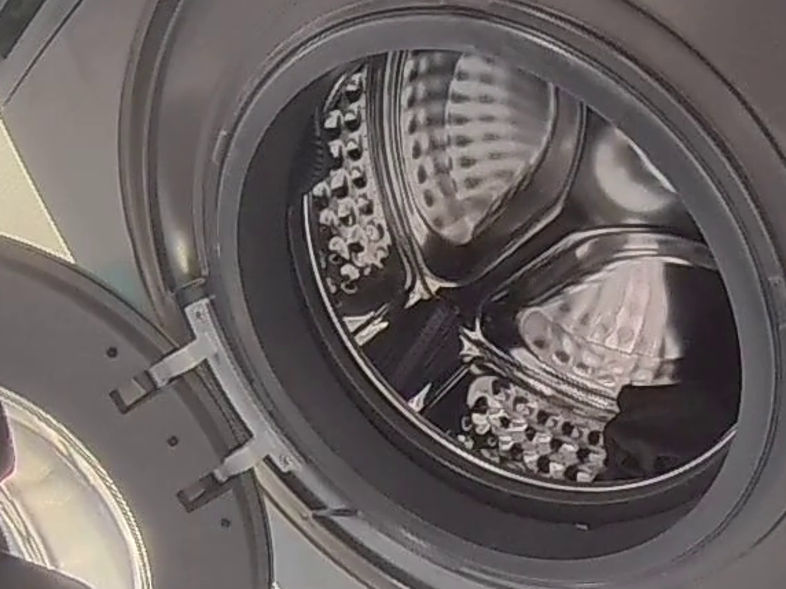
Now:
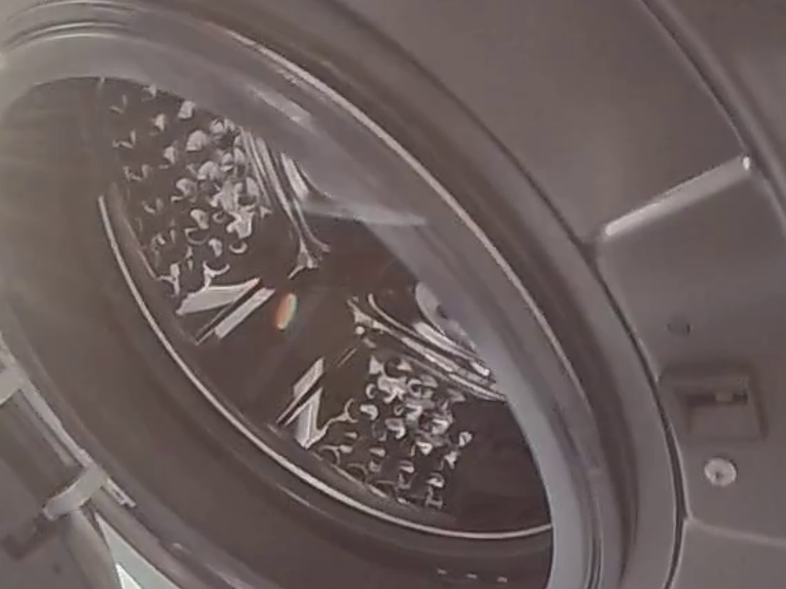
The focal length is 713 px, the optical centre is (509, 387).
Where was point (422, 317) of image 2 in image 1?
[527, 343]
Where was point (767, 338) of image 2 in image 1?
out of view
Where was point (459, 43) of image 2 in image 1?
[720, 30]
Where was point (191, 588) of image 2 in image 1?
[339, 557]
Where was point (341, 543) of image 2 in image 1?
[491, 502]
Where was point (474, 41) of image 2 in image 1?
[730, 29]
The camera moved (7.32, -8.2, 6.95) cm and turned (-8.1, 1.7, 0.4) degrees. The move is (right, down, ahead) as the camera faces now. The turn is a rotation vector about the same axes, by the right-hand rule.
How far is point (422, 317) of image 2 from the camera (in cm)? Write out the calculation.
In image 1: (527, 343)
Lens distortion: small
With the camera's turn undone = (527, 343) rotated by (8.1, -1.7, -0.4) degrees = (505, 240)
Parallax in x = 505 - 422 = 83 px
Pixels from centre = 505 - 509 = -4 px
Depth = (focal length * move right - pixels from centre * move ahead) / parallax = (713 * 7.32 - (-4) * 6.95) / 83 = (5219.16 - (-27.8)) / 83 = 5246.96 / 83 = 63.2 cm
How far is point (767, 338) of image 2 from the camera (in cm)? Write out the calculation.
In image 1: out of view, so can't triangulate
Depth: about 14.2 cm
